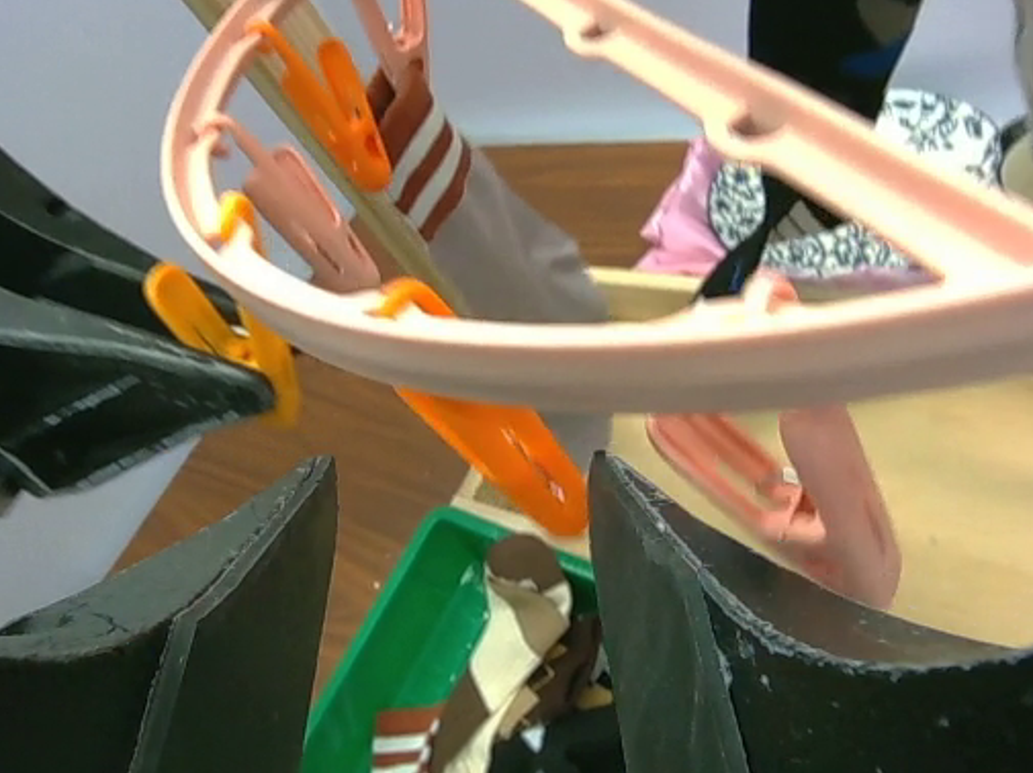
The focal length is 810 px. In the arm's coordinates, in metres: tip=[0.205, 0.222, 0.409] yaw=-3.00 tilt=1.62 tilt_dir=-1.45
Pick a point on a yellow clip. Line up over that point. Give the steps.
Yellow clip: pixel (174, 297)
Where the gripper would land: below the image
Offset right in the image ≈ -0.078 m
Offset up in the image ≈ 0.072 m
Image right, in the arm's axes = (cos(yaw), sin(yaw)) = (cos(-3.00), sin(-3.00)) = (-0.990, -0.141)
Image up, in the arm's axes = (-sin(yaw), cos(yaw)) = (0.141, -0.990)
Move = offset right × image right + offset up × image up = -0.078 × (-0.990, -0.141) + 0.072 × (0.141, -0.990) = (0.087, -0.060) m
Goal = tip + move = (0.205, 0.222) + (0.087, -0.060) = (0.292, 0.162) m
Distance to move = √(0.087² + (-0.060)²) = 0.106 m
Lined up to begin with (within 0.02 m)? 0.106 ≥ 0.02, so no
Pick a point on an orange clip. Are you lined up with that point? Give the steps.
Orange clip: pixel (334, 109)
Where the gripper would land: below the image
Offset right in the image ≈ -0.055 m
Offset up in the image ≈ 0.182 m
Image right, in the arm's axes = (cos(yaw), sin(yaw)) = (cos(-3.00), sin(-3.00)) = (-0.990, -0.141)
Image up, in the arm's axes = (-sin(yaw), cos(yaw)) = (0.141, -0.990)
Move = offset right × image right + offset up × image up = -0.055 × (-0.990, -0.141) + 0.182 × (0.141, -0.990) = (0.080, -0.172) m
Goal = tip + move = (0.205, 0.222) + (0.080, -0.172) = (0.285, 0.050) m
Distance to move = √(0.080² + (-0.172)²) = 0.190 m
Lined up (within 0.02 m)? 0.190 ≥ 0.02, so no
